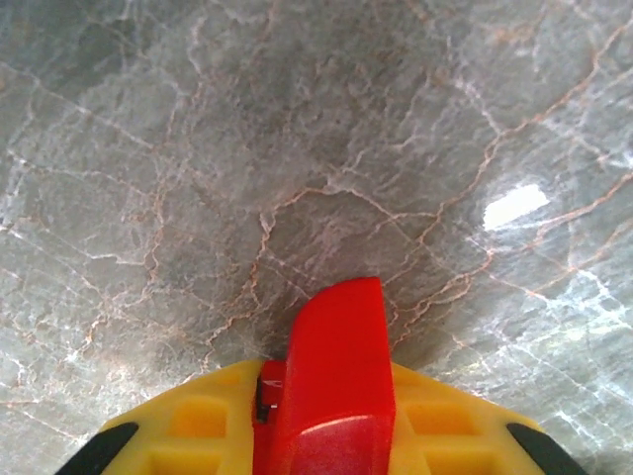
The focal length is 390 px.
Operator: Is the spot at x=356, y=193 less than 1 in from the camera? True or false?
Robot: False.
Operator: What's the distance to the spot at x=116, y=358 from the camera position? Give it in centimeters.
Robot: 10.0 cm.
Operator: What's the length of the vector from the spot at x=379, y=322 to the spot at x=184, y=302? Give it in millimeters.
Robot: 45 mm.
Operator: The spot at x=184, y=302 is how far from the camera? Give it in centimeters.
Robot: 8.8 cm.
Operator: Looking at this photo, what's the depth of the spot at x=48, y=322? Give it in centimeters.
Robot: 9.6 cm.
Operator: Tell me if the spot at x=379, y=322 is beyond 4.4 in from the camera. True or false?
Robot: False.
